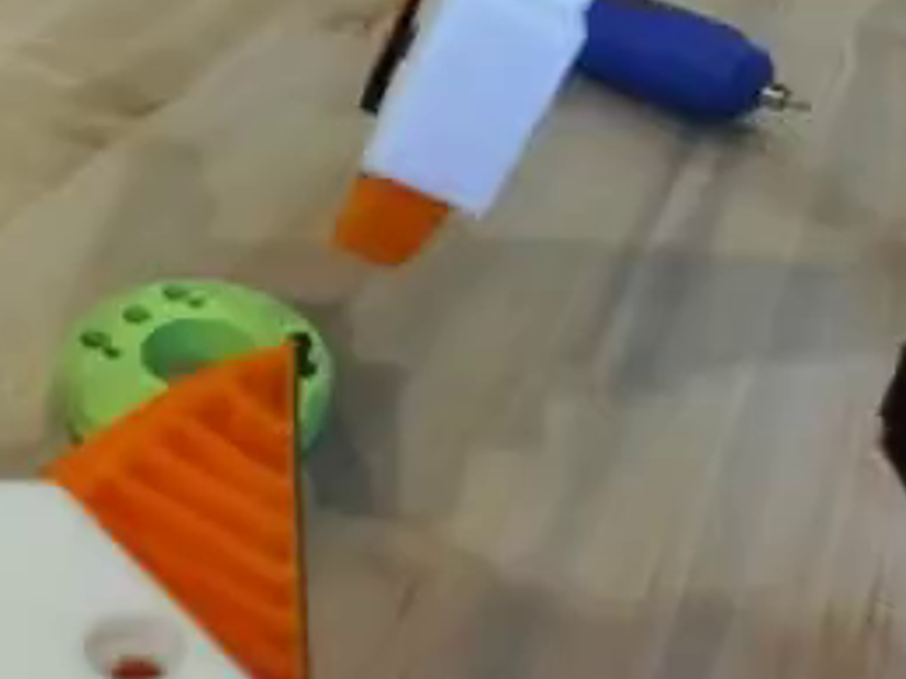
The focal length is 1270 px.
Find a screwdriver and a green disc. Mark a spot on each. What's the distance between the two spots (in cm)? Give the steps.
Screwdriver: pixel (669, 57), depth: about 61.5 cm
Green disc: pixel (173, 327), depth: about 43.2 cm
Gap across the image: about 25.9 cm
Depth gap = 61.5 - 43.2 = 18.3 cm
Distance = sqrt(gap across the image^2 + depth gap^2) = sqrt(25.9^2 + 18.3^2) = 31.7 cm
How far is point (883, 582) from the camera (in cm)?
39.6
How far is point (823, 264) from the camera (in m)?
0.539
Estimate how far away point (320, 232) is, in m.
0.518
